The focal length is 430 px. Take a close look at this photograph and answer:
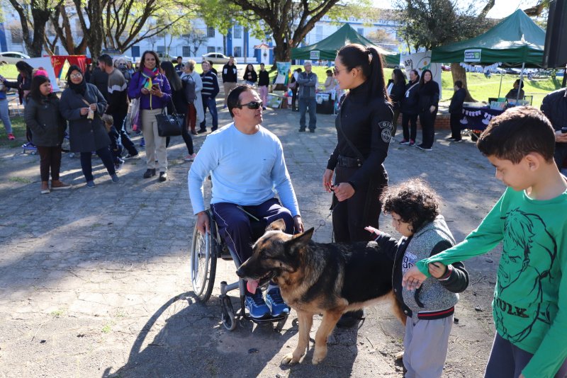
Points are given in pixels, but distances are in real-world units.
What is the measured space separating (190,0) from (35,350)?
29.3 metres

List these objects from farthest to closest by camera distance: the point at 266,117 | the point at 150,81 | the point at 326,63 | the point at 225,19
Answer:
the point at 326,63
the point at 225,19
the point at 266,117
the point at 150,81

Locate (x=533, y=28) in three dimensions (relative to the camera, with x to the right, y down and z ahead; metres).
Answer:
(7.19, -4.62, 12.38)

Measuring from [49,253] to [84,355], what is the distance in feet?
6.99

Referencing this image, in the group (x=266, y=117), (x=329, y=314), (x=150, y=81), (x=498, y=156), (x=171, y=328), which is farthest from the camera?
(x=266, y=117)

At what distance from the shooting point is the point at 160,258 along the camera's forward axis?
15.7 ft

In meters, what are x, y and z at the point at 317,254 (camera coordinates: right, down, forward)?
(0.24, 0.45, 2.95)

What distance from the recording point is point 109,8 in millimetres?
26203

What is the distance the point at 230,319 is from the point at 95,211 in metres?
3.64

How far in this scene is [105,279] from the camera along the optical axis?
14.0 feet

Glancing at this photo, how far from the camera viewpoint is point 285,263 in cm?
279

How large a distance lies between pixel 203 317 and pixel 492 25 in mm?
19731

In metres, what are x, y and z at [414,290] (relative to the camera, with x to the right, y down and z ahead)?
(0.73, 0.56, 2.39)

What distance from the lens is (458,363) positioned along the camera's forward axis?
3123mm

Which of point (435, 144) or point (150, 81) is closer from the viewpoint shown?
point (150, 81)

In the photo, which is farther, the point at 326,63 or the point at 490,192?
the point at 326,63

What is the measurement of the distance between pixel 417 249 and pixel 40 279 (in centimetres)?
369

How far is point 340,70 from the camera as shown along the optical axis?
325 cm

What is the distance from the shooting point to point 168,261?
185 inches

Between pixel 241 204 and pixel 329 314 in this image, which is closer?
pixel 329 314

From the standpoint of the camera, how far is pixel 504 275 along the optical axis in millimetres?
1812

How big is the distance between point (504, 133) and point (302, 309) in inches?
72.6

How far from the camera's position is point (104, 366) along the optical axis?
9.97 feet
